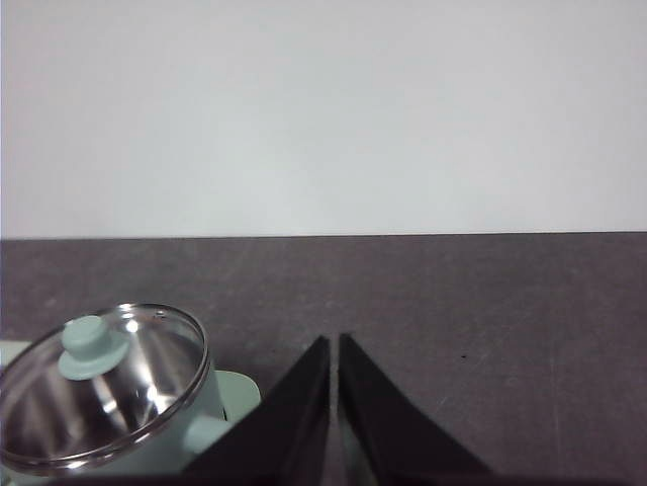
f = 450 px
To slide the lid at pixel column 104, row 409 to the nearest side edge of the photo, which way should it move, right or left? left
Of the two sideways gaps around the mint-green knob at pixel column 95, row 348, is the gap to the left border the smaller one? yes
